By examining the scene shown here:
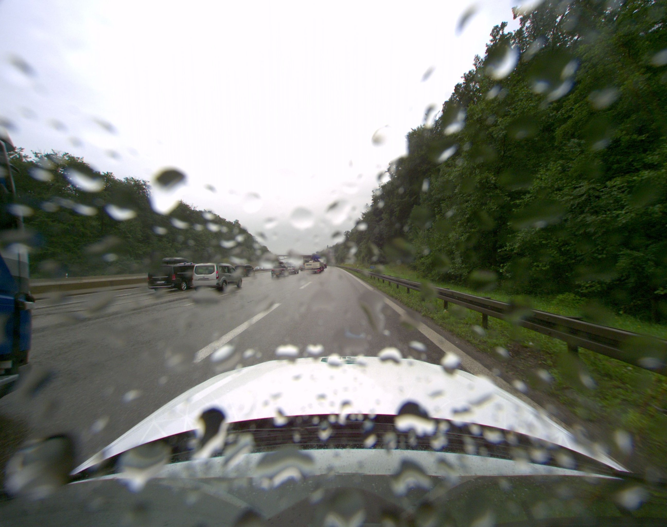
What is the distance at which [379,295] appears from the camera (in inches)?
451

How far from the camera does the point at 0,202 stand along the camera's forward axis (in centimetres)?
248

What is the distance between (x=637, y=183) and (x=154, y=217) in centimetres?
9465

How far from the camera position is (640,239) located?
669 centimetres

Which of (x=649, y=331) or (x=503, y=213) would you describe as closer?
(x=649, y=331)

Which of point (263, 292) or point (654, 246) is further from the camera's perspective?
point (263, 292)

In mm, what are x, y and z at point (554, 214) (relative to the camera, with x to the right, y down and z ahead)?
(8044, -1745, 9277)

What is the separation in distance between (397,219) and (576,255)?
44.1 metres

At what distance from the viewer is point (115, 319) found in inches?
294

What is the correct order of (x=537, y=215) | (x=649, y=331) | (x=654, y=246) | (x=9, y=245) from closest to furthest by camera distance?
(x=9, y=245) → (x=649, y=331) → (x=654, y=246) → (x=537, y=215)

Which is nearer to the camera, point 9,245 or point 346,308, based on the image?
point 9,245

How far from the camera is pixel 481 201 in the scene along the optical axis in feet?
42.8

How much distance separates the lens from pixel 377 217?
259ft

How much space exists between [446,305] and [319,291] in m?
7.55

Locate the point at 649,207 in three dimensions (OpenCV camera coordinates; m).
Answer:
(7.66, -1.34, 6.15)

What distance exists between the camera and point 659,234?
6600mm

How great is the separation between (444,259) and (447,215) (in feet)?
11.7

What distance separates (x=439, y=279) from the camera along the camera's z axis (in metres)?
20.9

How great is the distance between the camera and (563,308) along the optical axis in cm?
788

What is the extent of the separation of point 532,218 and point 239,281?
17.5 metres

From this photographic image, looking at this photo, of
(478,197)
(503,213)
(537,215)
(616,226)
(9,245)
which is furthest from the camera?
(503,213)

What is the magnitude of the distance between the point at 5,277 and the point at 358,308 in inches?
286

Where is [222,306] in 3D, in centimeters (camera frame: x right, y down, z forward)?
(-448, 169, 970)
